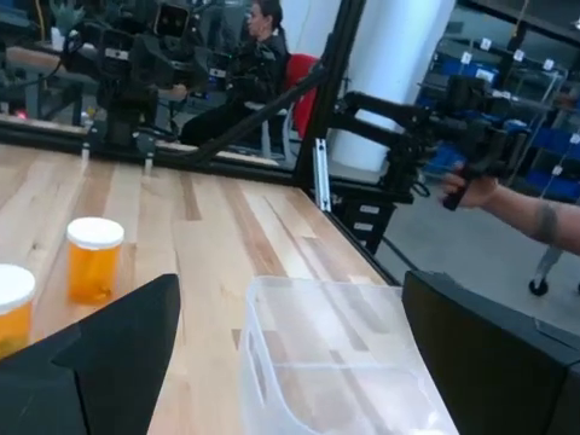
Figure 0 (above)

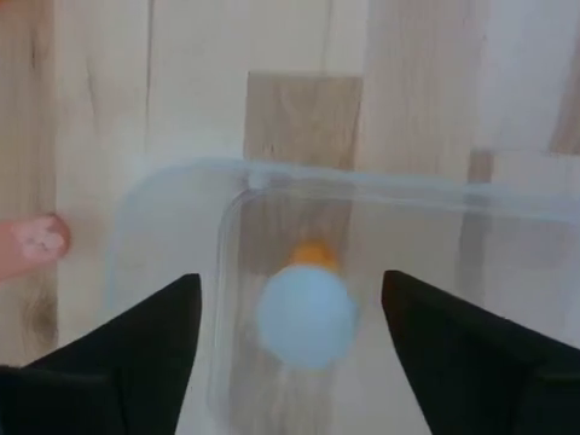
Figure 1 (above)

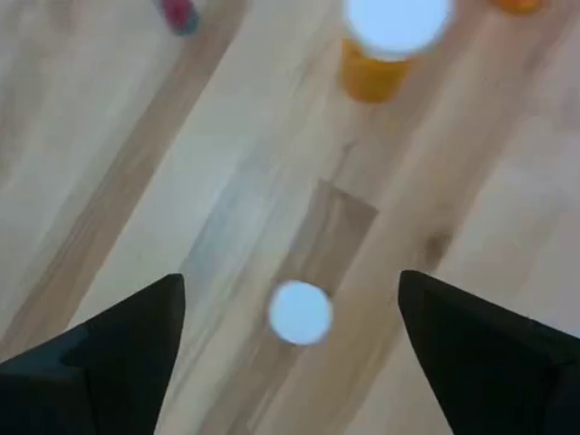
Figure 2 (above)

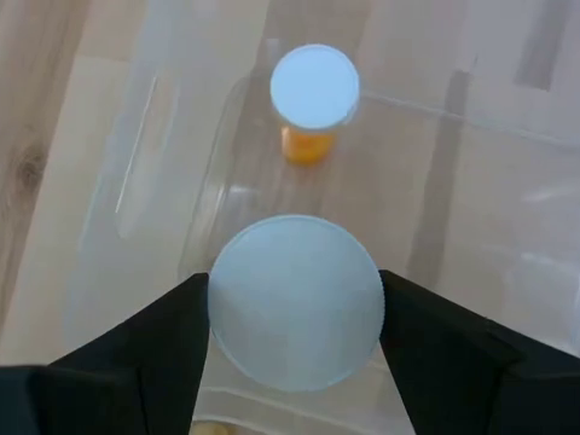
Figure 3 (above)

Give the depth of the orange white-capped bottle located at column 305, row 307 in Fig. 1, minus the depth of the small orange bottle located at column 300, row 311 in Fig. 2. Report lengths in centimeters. -7.1 cm
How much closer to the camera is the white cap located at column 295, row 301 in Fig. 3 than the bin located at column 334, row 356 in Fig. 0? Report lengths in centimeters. 25.9 cm
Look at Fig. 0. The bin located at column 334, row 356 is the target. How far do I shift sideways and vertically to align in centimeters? Right 6.2 cm / down 18.1 cm
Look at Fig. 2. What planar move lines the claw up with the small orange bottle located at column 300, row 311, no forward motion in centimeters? Right 1.0 cm / down 3.9 cm
